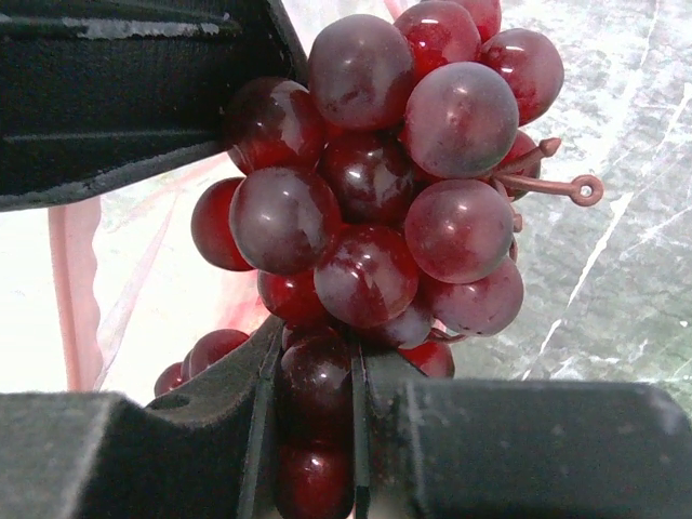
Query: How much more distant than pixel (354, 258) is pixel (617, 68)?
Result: around 11.4 inches
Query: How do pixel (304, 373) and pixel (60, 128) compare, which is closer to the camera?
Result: pixel (60, 128)
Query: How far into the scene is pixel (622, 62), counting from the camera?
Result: around 15.0 inches
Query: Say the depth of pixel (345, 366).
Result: around 3.9 inches
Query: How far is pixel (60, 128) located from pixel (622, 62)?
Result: around 17.2 inches
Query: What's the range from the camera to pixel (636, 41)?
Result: around 15.2 inches
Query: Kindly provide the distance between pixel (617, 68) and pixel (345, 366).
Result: around 15.7 inches
